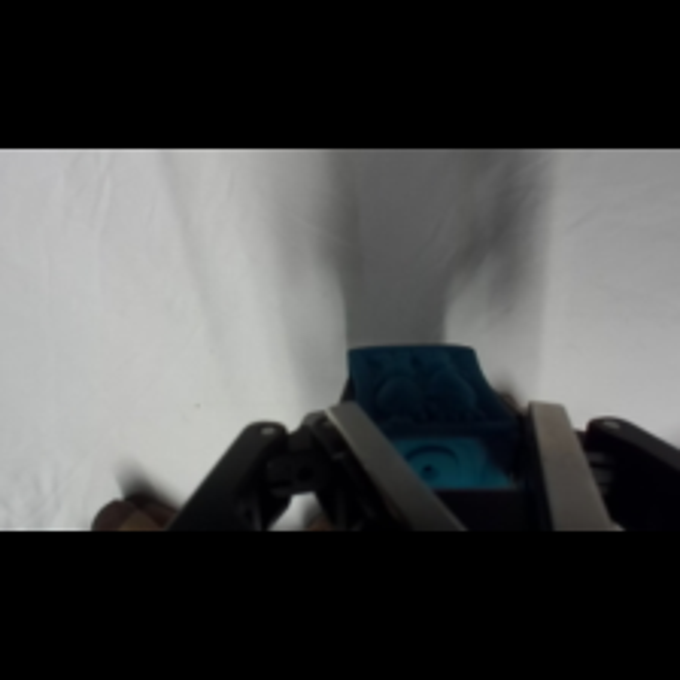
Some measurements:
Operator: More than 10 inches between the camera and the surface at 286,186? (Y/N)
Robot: N.
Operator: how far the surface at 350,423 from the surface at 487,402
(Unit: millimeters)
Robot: 53 millimeters.
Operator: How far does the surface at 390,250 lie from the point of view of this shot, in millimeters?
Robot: 205 millimeters.
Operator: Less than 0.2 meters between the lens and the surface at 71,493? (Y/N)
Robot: N.
